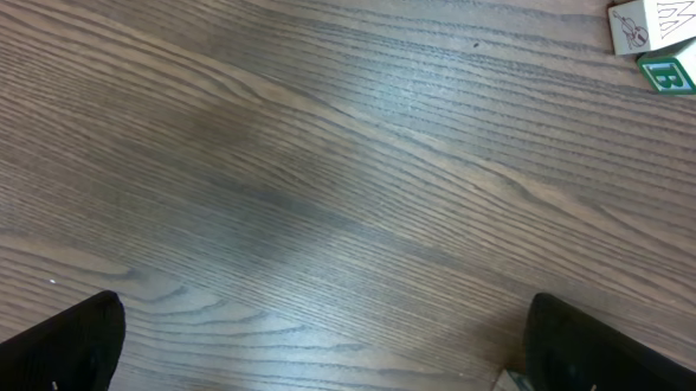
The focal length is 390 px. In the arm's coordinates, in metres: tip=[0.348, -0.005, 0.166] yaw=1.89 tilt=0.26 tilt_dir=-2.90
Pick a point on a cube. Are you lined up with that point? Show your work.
Cube: pixel (652, 23)
Going straight down, the gripper lands at: (312, 178)
Offset right in the image ≈ 0.194 m
Offset up in the image ≈ 0.098 m
Image right, in the arm's axes = (cos(yaw), sin(yaw)) = (cos(1.89), sin(1.89)) = (-0.314, 0.949)
Image up, in the arm's axes = (-sin(yaw), cos(yaw)) = (-0.949, -0.314)
Move = offset right × image right + offset up × image up = 0.194 × (-0.314, 0.949) + 0.098 × (-0.949, -0.314) = (-0.154, 0.153) m
Goal = tip + move = (0.348, -0.005) + (-0.154, 0.153) = (0.194, 0.148) m
Length of the move = √((-0.154)² + 0.153²) = 0.217 m
Lined up (within 0.02 m)? 0.217 ≥ 0.02, so no
